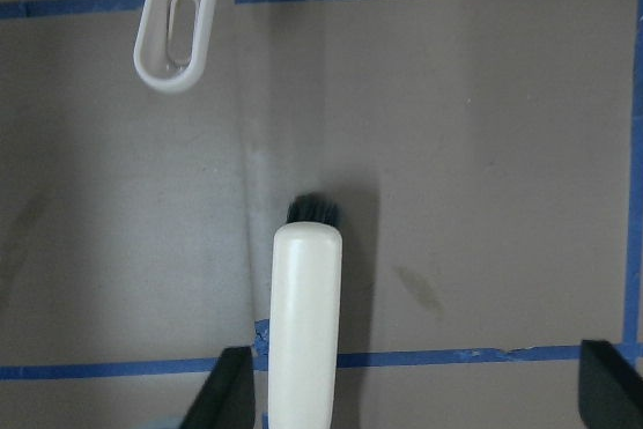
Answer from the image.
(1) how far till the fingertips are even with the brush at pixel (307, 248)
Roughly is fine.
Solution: ~16 centimetres
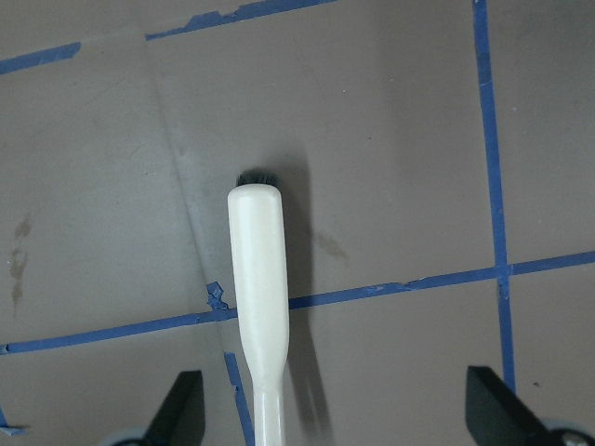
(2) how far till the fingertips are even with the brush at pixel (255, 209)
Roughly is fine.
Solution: ~14 centimetres
